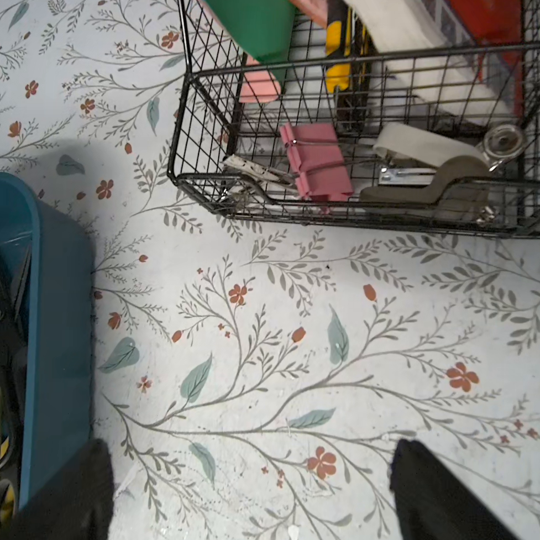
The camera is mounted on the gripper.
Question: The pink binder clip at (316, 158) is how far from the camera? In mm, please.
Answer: approx. 227 mm

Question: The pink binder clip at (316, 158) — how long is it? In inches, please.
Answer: approx. 2.0 in

